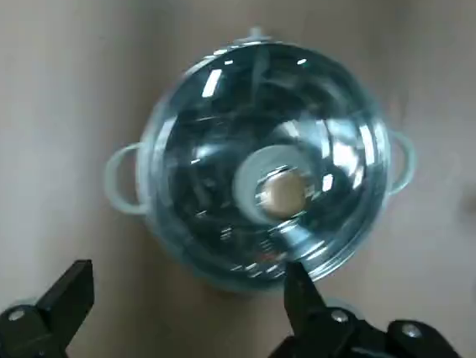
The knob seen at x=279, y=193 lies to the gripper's right.
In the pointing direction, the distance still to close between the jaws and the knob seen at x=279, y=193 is 0.091 metres.
